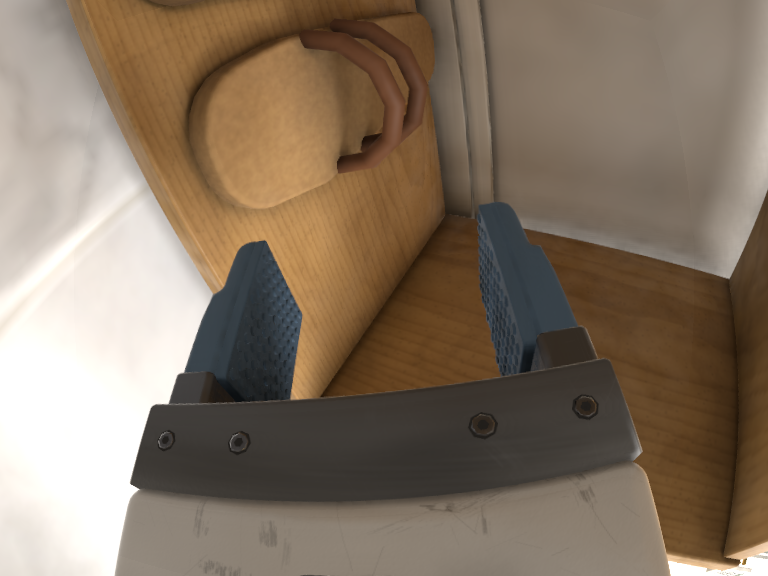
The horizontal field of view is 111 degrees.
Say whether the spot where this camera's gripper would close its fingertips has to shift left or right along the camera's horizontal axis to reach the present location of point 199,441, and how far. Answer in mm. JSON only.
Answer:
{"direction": "left", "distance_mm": 34}

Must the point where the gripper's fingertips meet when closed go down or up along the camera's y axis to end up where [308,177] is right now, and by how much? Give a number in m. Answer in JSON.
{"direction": "up", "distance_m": 0.057}

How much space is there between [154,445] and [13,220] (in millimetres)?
195

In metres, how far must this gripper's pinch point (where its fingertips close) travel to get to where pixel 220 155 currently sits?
0.099

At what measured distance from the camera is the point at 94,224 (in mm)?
199

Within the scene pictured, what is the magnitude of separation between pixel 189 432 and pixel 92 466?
0.256 meters

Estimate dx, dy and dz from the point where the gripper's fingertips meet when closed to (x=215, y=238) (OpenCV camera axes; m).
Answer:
(-0.090, -0.019, 0.068)

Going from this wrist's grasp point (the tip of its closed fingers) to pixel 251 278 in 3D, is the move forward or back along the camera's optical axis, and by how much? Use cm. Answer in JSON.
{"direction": "back", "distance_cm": 2.2}

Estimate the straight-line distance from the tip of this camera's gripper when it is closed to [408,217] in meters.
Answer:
0.269

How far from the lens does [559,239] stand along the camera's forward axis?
1.346 ft

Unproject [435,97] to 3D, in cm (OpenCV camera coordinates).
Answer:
(5.4, -20.2, 38.3)

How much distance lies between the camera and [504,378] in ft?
0.214

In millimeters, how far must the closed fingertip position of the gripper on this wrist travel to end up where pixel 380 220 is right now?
221

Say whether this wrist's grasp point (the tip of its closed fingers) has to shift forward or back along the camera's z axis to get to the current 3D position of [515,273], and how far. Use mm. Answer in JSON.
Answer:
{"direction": "back", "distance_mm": 40}

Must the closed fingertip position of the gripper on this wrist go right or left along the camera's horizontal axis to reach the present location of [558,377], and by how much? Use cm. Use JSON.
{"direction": "right", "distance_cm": 3.2}

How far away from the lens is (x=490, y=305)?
0.116 m

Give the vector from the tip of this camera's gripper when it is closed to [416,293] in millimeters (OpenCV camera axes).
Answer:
(34, 13, 263)

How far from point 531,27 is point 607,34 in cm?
7.1

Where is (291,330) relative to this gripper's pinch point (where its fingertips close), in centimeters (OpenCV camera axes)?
(-3.1, 2.2, 0.3)

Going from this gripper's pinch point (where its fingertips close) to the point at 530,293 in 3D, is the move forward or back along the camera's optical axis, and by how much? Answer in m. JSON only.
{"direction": "back", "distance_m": 0.046}
